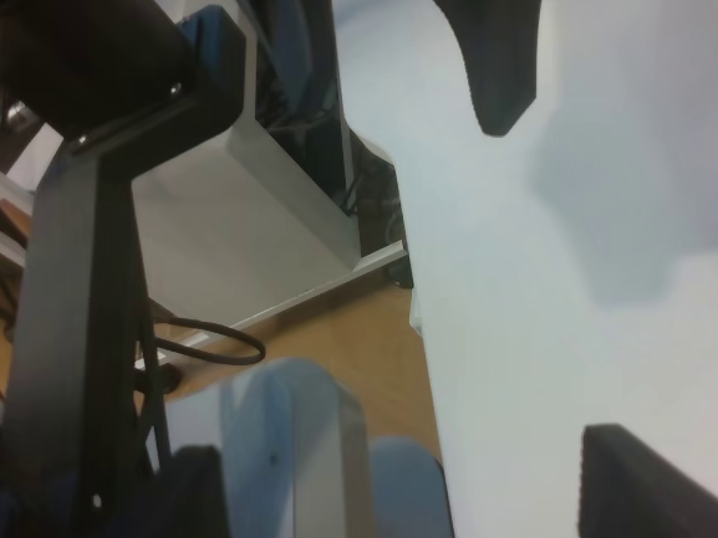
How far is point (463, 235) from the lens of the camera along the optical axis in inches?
12.79

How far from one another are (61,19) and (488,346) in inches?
10.80

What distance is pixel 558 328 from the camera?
0.279 meters

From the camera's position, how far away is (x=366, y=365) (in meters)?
1.384

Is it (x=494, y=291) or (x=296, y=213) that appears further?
(x=296, y=213)

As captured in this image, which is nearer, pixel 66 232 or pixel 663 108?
pixel 663 108

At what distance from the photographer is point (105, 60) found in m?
0.421

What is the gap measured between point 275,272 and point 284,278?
2.5 cm

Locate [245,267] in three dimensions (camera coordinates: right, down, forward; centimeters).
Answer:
(-21.1, -0.2, 141.7)

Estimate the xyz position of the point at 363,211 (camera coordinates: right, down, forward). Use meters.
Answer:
(0.010, -0.111, 1.466)

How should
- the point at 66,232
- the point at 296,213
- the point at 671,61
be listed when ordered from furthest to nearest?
the point at 296,213, the point at 66,232, the point at 671,61

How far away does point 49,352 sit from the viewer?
1.225ft

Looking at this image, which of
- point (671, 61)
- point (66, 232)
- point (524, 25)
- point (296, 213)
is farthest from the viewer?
point (296, 213)

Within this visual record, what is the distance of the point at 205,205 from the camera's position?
4.154 ft

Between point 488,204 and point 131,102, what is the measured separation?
0.233 meters

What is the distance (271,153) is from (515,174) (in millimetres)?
1002

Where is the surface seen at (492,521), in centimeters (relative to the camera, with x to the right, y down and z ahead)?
(4.5, 8.6, 25.6)

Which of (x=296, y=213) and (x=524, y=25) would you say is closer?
(x=524, y=25)

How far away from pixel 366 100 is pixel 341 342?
106.6 centimetres

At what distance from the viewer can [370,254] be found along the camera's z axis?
1428 millimetres

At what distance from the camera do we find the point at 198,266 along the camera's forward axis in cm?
141.0

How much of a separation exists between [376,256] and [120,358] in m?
1.051

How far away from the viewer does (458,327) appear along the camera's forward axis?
302mm
